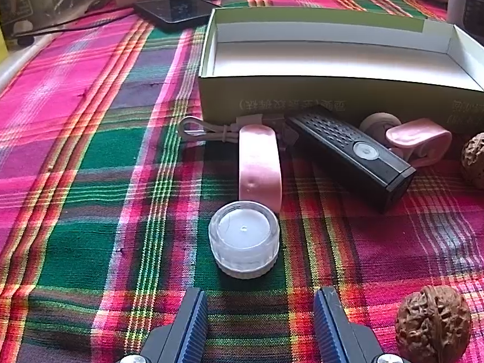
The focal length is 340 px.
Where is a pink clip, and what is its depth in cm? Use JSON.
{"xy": [259, 153], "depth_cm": 15.2}
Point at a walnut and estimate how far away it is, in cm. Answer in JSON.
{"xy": [432, 324], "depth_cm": 9.8}
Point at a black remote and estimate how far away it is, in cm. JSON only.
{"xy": [355, 160], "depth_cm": 14.9}
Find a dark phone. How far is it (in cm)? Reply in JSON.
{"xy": [178, 11], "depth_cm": 34.0}
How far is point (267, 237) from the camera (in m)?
0.130
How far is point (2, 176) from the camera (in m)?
0.178
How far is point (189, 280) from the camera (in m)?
0.135
